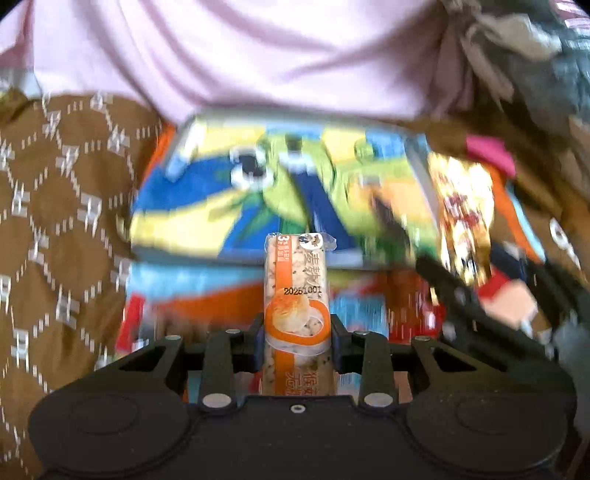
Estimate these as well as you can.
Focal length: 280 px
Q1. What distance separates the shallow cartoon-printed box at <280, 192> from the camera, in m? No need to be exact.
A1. 0.32 m

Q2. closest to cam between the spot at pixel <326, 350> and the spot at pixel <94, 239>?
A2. The spot at pixel <326, 350>

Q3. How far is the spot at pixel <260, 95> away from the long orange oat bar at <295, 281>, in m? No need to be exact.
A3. 0.35 m

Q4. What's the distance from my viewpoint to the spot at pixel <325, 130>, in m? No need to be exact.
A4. 0.39 m

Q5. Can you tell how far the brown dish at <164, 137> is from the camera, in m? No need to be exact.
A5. This image doesn't seem to have a brown dish in it.

